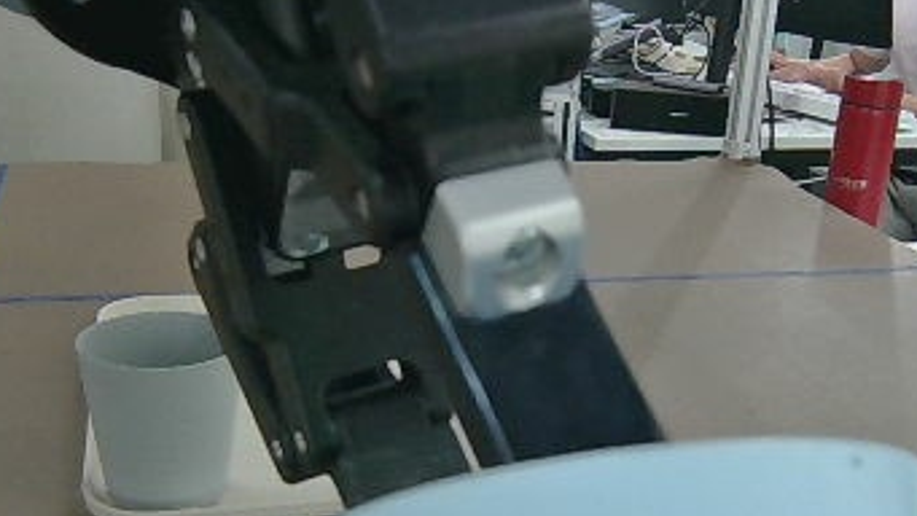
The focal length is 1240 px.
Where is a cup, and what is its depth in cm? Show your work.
Position in the image: (151, 366)
Edges: (144, 313), (185, 507)
Size in pixels = √((185 - 144)² + (507 - 313)²) = 198 px
Actual size ≈ 10.0 cm
Depth = focal length · actual size / size in pixels = 1240 · 10.0 / 198 = 62.6 cm
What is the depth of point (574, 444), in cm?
16.3
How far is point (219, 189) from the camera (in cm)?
24.1
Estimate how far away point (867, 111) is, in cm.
130.8
